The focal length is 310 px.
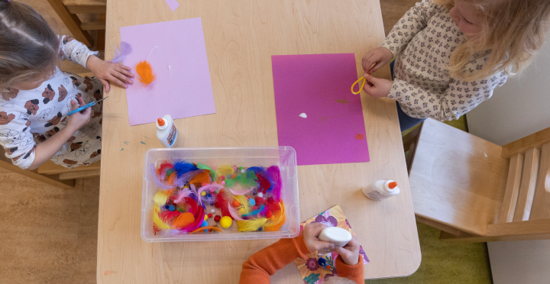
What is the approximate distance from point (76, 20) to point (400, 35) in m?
1.52

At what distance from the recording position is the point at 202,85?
3.17 feet

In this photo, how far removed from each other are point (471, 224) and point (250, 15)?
1139mm

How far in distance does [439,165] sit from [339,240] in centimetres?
73

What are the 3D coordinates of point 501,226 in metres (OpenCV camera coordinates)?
(0.82, 0.31, 1.14)

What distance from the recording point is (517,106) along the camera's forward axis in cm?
152

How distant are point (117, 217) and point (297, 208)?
49 centimetres

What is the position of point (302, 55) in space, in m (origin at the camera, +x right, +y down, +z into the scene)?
(0.09, -0.29, 1.04)

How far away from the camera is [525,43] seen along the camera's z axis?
2.50 ft

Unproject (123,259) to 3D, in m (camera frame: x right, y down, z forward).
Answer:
(-0.40, 0.31, 0.82)

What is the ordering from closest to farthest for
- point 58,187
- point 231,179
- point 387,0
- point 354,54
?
point 231,179, point 354,54, point 58,187, point 387,0

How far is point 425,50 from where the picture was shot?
3.27ft

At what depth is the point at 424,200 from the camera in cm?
121

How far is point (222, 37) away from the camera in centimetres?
102

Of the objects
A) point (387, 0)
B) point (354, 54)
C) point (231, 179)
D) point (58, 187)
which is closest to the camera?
point (231, 179)

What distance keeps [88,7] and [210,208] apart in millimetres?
1158

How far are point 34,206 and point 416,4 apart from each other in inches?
75.2

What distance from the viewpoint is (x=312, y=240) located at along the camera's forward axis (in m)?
0.80

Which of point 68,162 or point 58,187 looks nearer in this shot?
point 68,162

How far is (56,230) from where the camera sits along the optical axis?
152 centimetres

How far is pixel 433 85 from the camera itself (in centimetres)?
102

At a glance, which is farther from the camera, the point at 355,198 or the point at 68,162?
the point at 68,162
